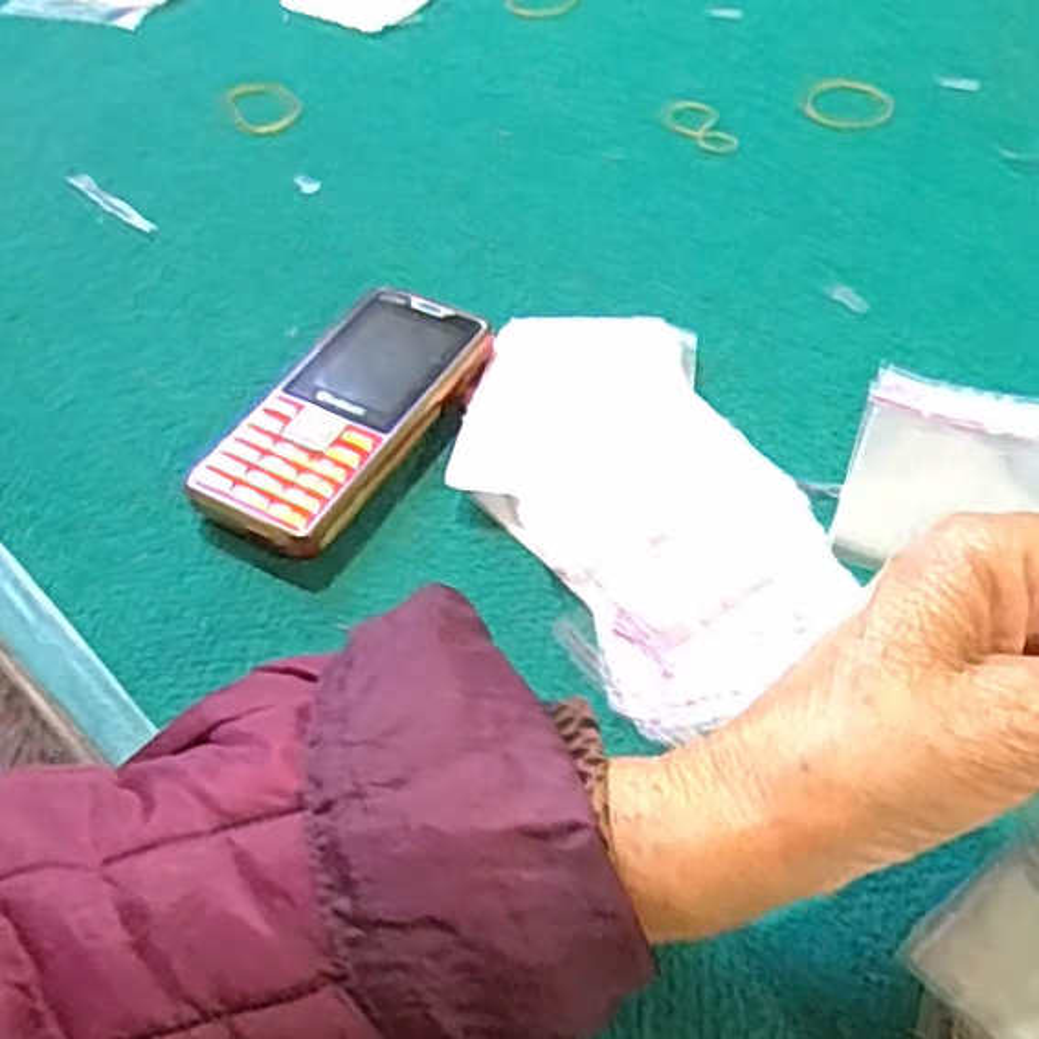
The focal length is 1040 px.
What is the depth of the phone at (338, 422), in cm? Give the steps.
Edge pixels: (234, 531), (456, 309)
Physical size across the view ≈ 11.8 cm
Size in the image = sqrt((456 - 234)^2 + (531 - 309)^2) = 314 px
Distance = focal length * physical size / size in the image = 1040 * 11.8 / 314 = 39.1 cm
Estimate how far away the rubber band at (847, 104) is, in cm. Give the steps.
Edge pixels: (803, 97), (893, 115)
Physical size across the view ≈ 4.6 cm
Size in the image = sqrt((893 - 803)^2 + (115 - 97)^2) = 92 px
Distance = focal length * physical size / size in the image = 1040 * 4.6 / 92 = 52.0 cm
